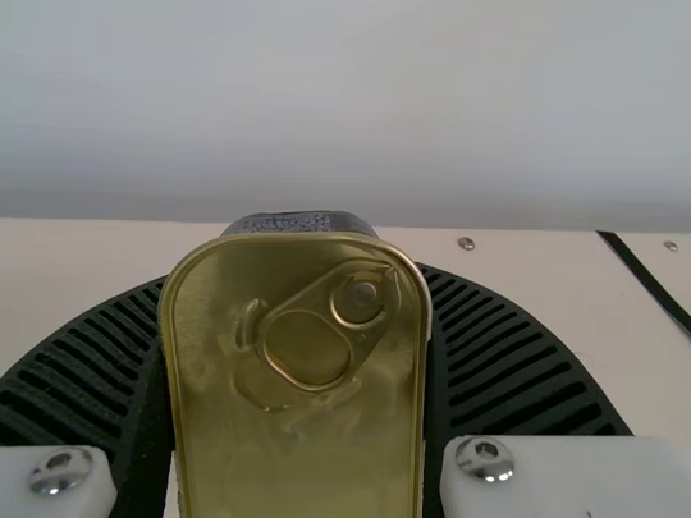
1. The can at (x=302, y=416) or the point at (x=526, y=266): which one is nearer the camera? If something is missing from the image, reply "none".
can at (x=302, y=416)
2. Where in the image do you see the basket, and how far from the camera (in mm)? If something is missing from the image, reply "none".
none
